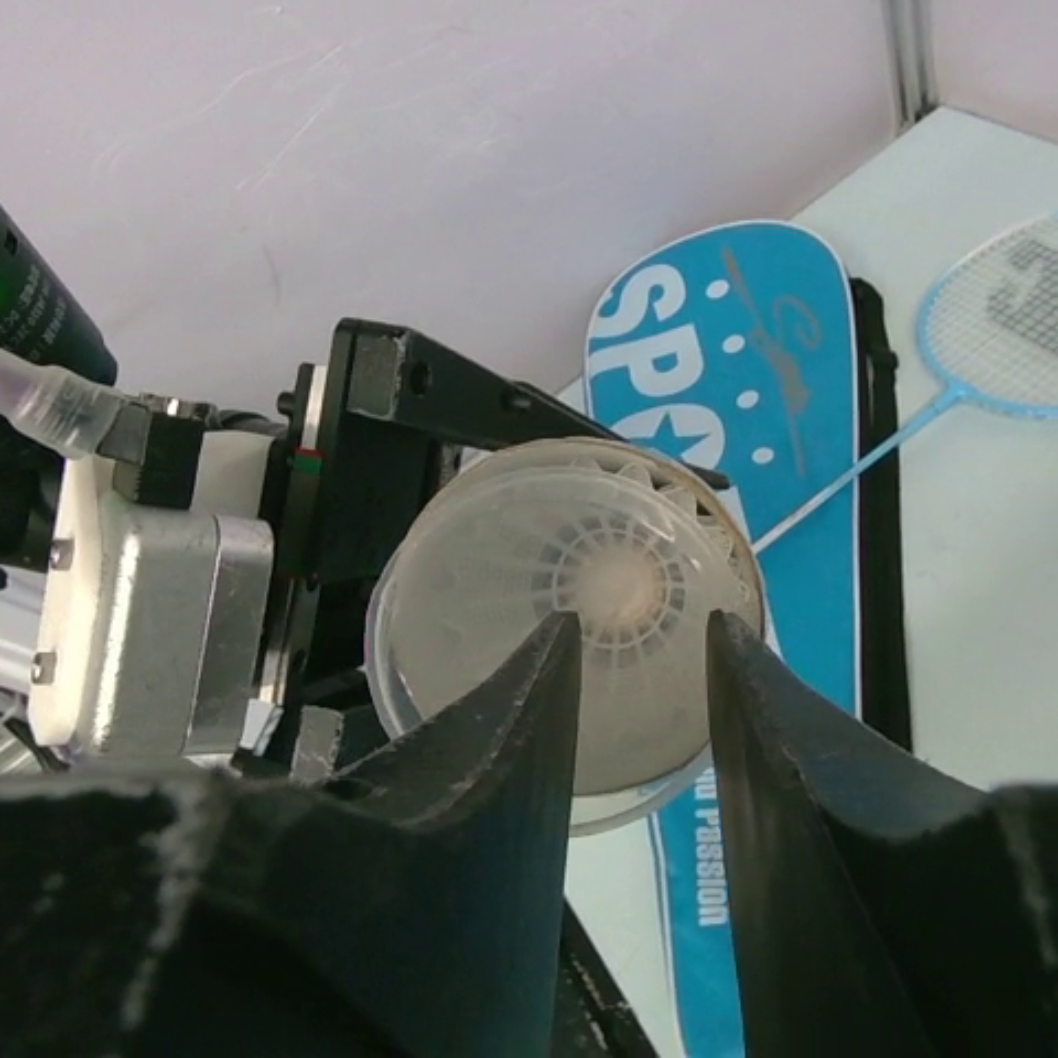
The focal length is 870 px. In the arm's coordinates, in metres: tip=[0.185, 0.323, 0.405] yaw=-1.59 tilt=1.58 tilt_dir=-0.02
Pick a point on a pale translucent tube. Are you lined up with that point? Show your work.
Pale translucent tube: pixel (69, 413)
Spot straight below the gripper: (661, 659)
Offset right in the picture ≈ -0.092 m
Offset up in the picture ≈ 0.034 m
Picture right, in the arm's axes = (cos(yaw), sin(yaw)) = (cos(-1.59), sin(-1.59)) = (-0.019, -1.000)
Picture up, in the arm's axes = (-sin(yaw), cos(yaw)) = (1.000, -0.019)
Move = offset right · picture right + offset up · picture up = -0.092 · (-0.019, -1.000) + 0.034 · (1.000, -0.019) = (0.036, 0.091) m
Target = tip + move = (0.185, 0.323) + (0.036, 0.091) = (0.221, 0.414) m
Length of the move = √(0.036² + 0.091²) = 0.098 m
Lined up (within 0.02 m)? 0.098 ≥ 0.02, so no
